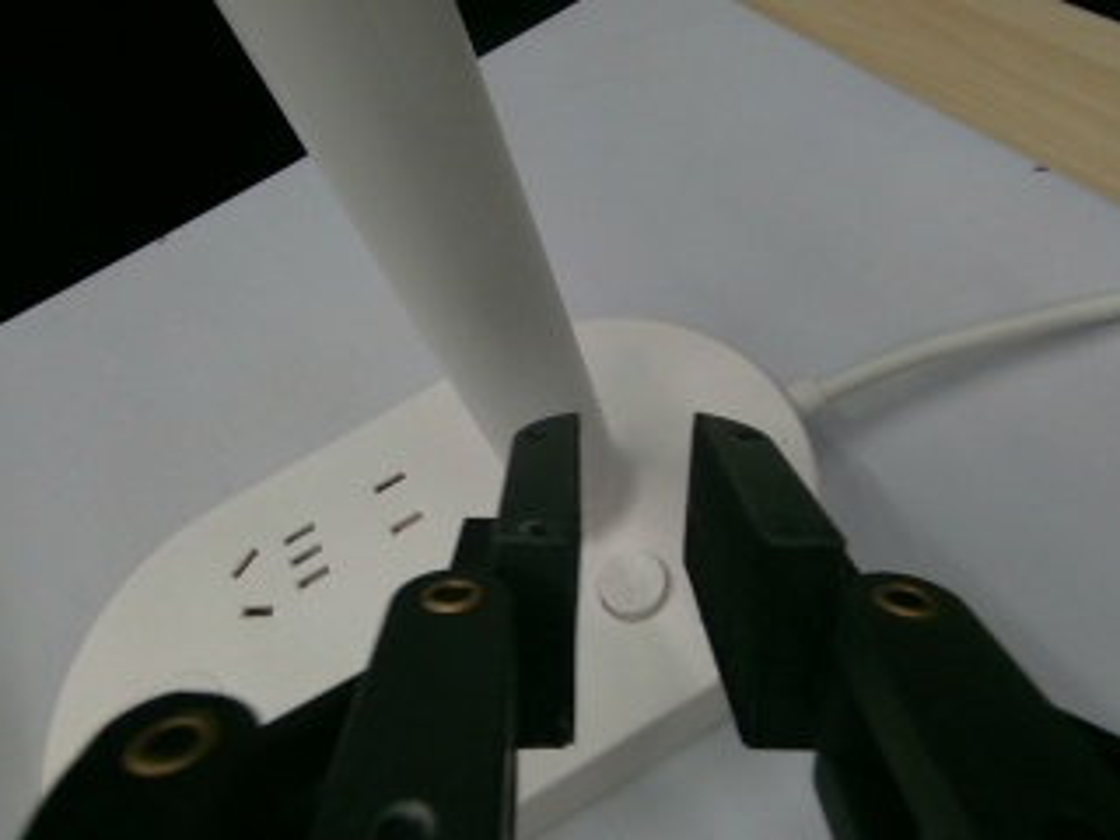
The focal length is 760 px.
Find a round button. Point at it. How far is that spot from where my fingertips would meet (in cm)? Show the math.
Where the fingertips would meet: pixel (619, 463), depth: about 11.2 cm
Round button: pixel (631, 582), depth: about 15.4 cm
Ahead = object depth - fingertip depth = 15.4 - 11.2 = 4.2 cm
Right of the fingertips: about 0.6 cm
Down from the fingertips: about 2.7 cm
Total distance = sqrt(ahead^2 + right^2 + down^2) = sqrt(4.2^2 + 0.6^2 + 2.7^2) = 5.0 cm
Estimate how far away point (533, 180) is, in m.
0.29
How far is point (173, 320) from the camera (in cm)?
29.3
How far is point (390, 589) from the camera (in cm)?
16.9
